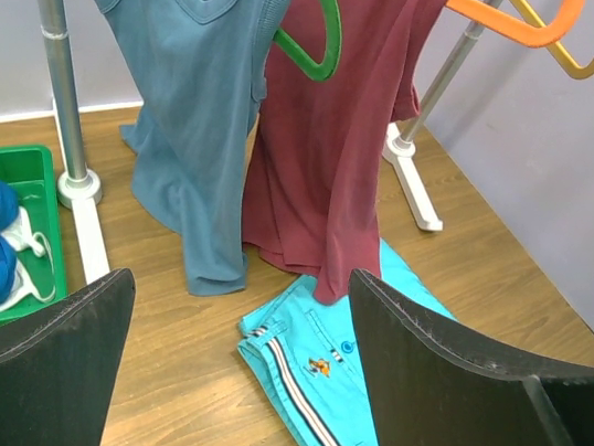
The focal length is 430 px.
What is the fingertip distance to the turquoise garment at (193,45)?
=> 33.7 centimetres
